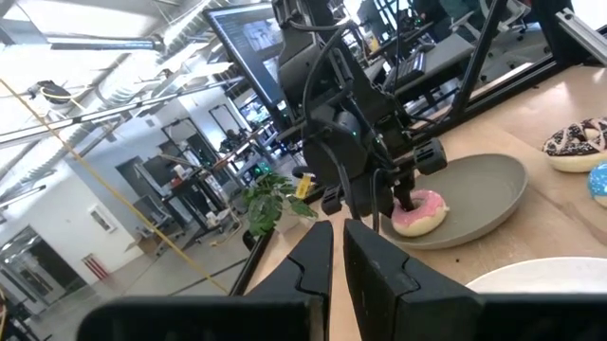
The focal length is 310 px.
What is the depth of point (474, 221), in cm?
37.2
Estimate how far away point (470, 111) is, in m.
0.647
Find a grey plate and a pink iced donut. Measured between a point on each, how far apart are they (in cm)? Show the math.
Grey plate: at (479, 184), depth ≈ 42.4 cm
Pink iced donut: at (413, 223), depth ≈ 40.1 cm
Difference across the image ≈ 11.2 cm
Depth difference = 42.4 − 40.1 = 2.3 cm
Distance = √(difference across the image² + depth difference²) = √(11.2² + 2.3²) = 11.4 cm
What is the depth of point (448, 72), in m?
0.956
